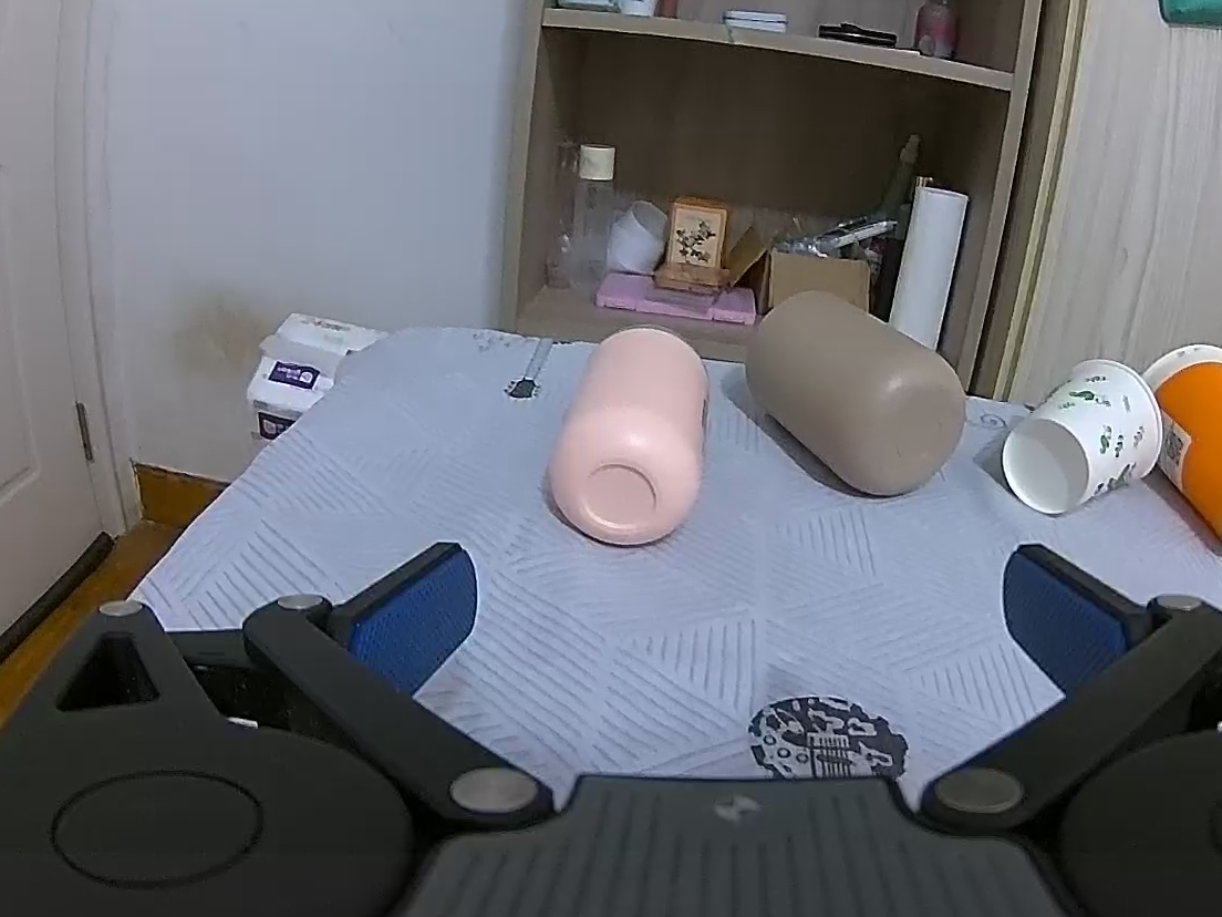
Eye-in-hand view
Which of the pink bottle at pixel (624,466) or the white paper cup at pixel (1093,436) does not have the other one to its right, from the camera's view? The white paper cup
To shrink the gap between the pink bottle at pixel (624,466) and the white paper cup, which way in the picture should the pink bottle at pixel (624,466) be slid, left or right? Right
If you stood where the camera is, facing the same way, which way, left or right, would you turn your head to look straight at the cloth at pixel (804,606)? Right
